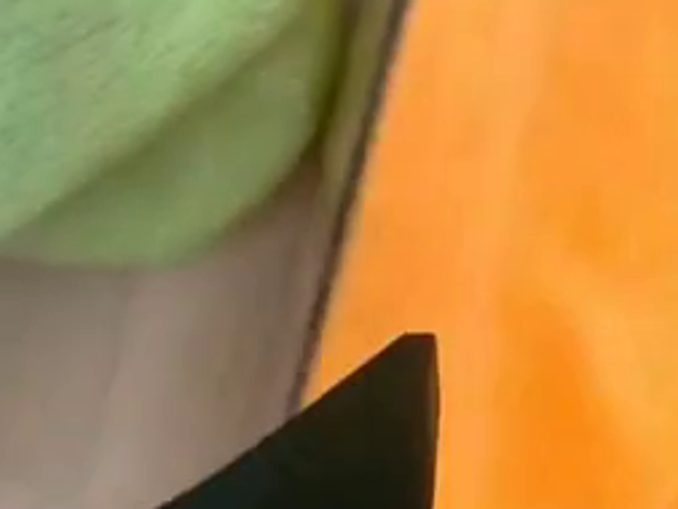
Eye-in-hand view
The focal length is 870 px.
Please compare point [89, 271] and point [357, 416] and say which is nearer to the camera.
A) point [89, 271]
B) point [357, 416]
=> B
Tell me the distance from the viewpoint to point [617, 261].
A) 18.6 cm
B) 28.6 cm
C) 12.1 cm
D) 7.8 cm
=> A
Let me know the depth of point [111, 472].
A) 35.4 cm
B) 21.5 cm
C) 13.0 cm
D) 58.5 cm
=> B
Give me the range from the camera to point [129, 467].
A) 15.3 cm
B) 21.5 cm
=> B
Tell me how far it is between point [89, 271] and point [357, 416].
A) 2.2 cm
B) 4.0 cm
C) 12.9 cm
D) 7.2 cm
=> C
i need the depth for point [309, 73]
A) 33.1 cm
B) 4.9 cm
C) 17.6 cm
D) 9.3 cm
=> C
Camera distance of point [151, 357]?
A) 4.7 cm
B) 7.7 cm
C) 12.7 cm
D) 21.0 cm
=> D
